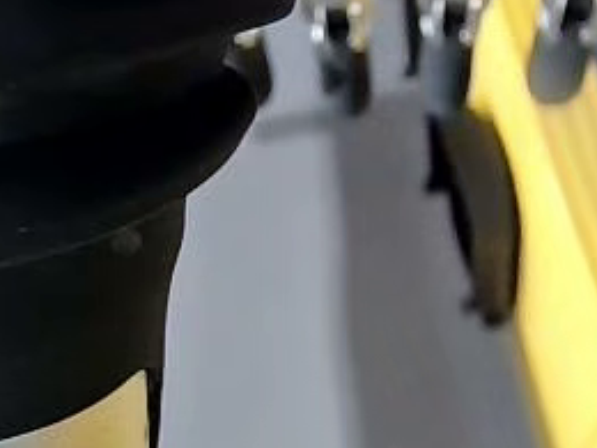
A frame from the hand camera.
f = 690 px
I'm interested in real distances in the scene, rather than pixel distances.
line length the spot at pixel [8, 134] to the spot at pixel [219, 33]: 1.9 cm
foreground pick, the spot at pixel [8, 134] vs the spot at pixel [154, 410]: The spot at pixel [8, 134]
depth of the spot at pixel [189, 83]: 6.6 cm
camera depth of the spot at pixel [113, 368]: 7.7 cm
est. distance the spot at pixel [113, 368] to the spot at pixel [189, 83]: 3.2 cm
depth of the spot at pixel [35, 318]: 6.8 cm
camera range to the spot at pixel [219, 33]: 6.2 cm
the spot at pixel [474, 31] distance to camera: 15.6 cm
